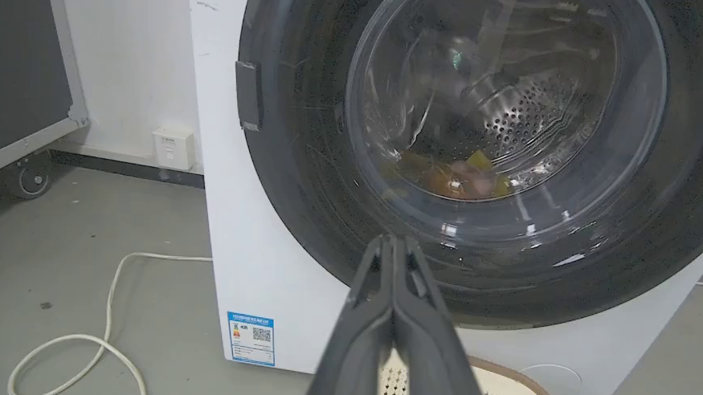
distance the door at x=521, y=104 and pixel x=668, y=30
Report lengths in cm.
Answer:
14.0
What is the depth value of the door at x=521, y=104, in cm?
Answer:
40.7
Check which of pixel x=232, y=315 and pixel x=282, y=87 is farther from the camera.
Answer:
pixel x=232, y=315
Find the depth of pixel x=598, y=63. Report lengths in cm.
Answer:
36.5
Report the depth value at pixel x=668, y=30. Report lengths in cm.
Answer:
31.1
